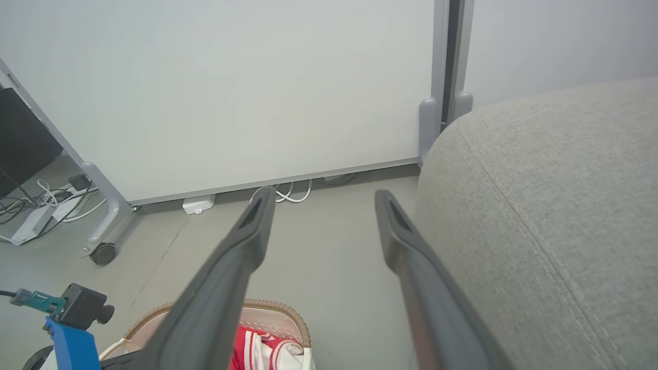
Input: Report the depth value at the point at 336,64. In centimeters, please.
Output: I'd say 54.0cm.
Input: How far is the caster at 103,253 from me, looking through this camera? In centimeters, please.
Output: The caster at 103,253 sits about 69.6cm away.
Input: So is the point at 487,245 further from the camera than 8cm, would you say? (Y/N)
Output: Y
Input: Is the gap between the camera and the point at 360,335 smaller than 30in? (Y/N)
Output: Y
